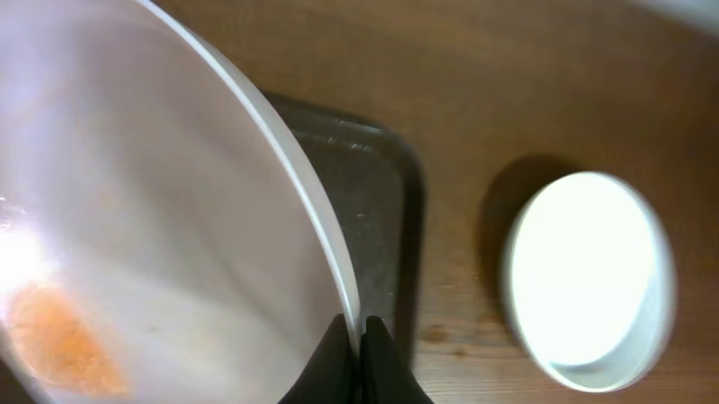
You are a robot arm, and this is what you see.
> Depth reading at pixel <373, 35>? A rough figure will do. Say it as you would aloud.
Thirty-two centimetres.
> What's the camera depth reading for pixel <531, 54>? A rough figure will do. Say it as you would aloud.
Thirty-nine centimetres.
> What is the distance between the camera and pixel <573, 172>? A rough figure will do. Say it as you would aloud.
Thirty-seven centimetres.
> distance from pixel <348, 136> to pixel <373, 35>? A rough figure will do. Say it as you would aloud.
Ten centimetres.
> Given pixel <506, 343> and pixel <367, 359>, return the one closer to the camera.
Pixel <367, 359>.
> What distance separates pixel <540, 269> from pixel <573, 172>? A rough figure will do. Say it as you would aloud.
Twelve centimetres.
> camera to pixel <348, 136> distance pls
A rough figure will do. Say it as you would aloud.
Twenty-nine centimetres.
